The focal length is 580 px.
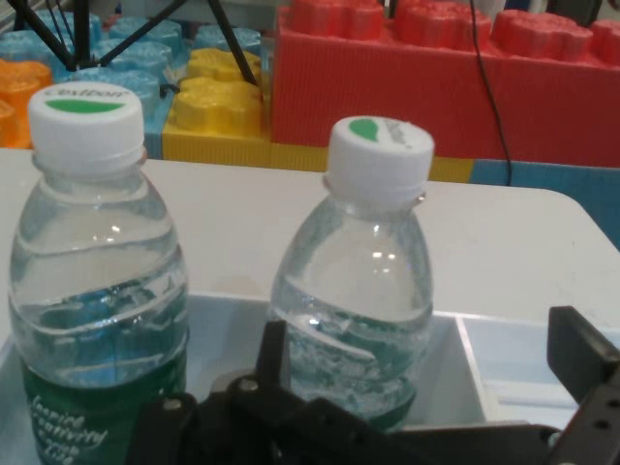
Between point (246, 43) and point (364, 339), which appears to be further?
point (246, 43)

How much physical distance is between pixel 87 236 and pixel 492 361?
0.206 metres

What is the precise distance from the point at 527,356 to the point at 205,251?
237mm

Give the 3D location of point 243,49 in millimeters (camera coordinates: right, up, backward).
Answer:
(-119, 324, -1048)

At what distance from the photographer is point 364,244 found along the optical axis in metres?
0.181

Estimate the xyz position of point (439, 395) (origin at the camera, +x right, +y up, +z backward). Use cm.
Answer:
(6.4, -8.2, -29.5)

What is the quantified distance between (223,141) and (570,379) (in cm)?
70.3

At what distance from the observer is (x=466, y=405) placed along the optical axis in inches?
10.09

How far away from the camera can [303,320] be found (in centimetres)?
19.0

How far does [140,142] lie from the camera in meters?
0.180

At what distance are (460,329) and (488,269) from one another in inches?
7.78

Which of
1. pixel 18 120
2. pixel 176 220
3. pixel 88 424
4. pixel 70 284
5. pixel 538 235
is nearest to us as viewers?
pixel 70 284

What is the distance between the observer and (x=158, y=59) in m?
0.931

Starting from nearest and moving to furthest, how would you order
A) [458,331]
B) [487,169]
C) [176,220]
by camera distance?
[458,331]
[176,220]
[487,169]

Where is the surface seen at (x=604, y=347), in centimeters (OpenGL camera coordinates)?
(7.3, -2.9, -14.8)

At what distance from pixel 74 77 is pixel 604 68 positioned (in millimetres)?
736

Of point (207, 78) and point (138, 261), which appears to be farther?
point (207, 78)

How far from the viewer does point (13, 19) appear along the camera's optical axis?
1.039m

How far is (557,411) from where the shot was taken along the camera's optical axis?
24.4 cm

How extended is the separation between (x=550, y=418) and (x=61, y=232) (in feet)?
0.653

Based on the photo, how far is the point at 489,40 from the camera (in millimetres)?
842

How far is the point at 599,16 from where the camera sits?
7.134 feet
